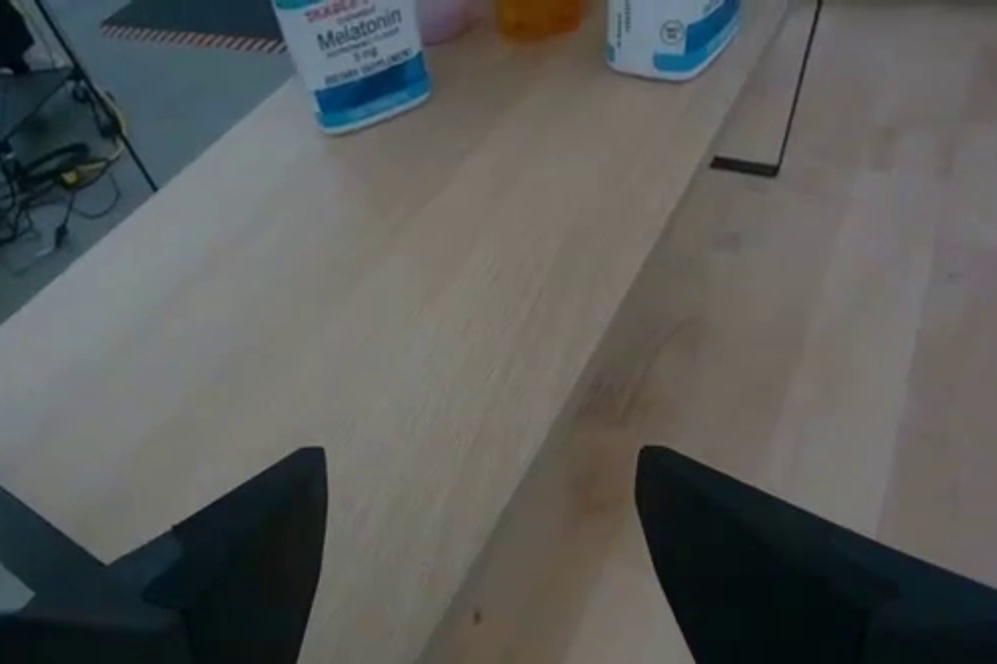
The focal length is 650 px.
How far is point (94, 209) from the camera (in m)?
1.955
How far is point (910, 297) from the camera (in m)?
0.330
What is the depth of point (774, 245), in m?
0.370
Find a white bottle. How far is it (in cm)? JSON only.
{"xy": [670, 37], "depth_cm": 23.4}
